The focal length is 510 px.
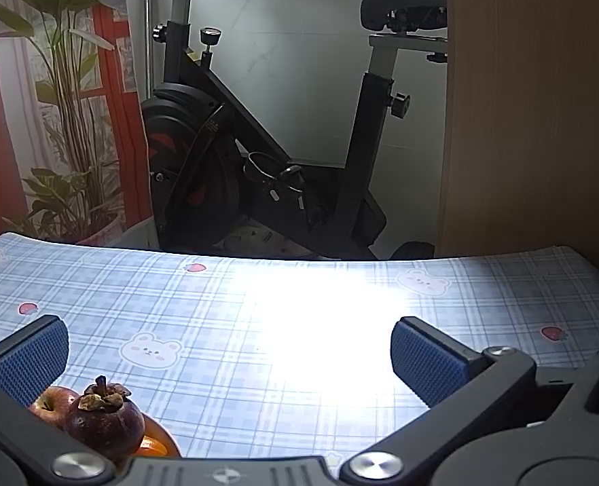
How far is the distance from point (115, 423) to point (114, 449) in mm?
18

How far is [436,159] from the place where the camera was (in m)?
1.383

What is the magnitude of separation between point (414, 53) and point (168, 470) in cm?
134.5

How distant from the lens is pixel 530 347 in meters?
0.480

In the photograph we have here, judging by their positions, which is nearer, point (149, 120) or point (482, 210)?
point (482, 210)

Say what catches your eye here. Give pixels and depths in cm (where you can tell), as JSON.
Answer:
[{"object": "blue checked tablecloth", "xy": [298, 310], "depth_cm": 56.2}, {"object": "apple", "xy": [53, 404]}, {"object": "mangosteen", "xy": [103, 419], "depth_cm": 30.9}]

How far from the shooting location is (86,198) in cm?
118.1

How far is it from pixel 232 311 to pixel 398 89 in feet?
3.159

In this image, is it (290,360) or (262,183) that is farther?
(262,183)

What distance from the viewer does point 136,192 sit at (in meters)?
1.325

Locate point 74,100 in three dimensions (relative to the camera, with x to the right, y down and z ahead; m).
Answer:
(-0.528, -0.334, 1.084)

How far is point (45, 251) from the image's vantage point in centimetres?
68.2

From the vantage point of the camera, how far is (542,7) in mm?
529

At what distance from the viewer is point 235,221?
4.600 ft

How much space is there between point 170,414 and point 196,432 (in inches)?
1.32

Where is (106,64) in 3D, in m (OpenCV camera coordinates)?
(-0.468, -0.438, 1.132)

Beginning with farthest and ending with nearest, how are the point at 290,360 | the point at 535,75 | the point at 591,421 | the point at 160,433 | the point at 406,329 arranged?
the point at 535,75
the point at 290,360
the point at 160,433
the point at 406,329
the point at 591,421

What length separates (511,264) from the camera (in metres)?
0.617
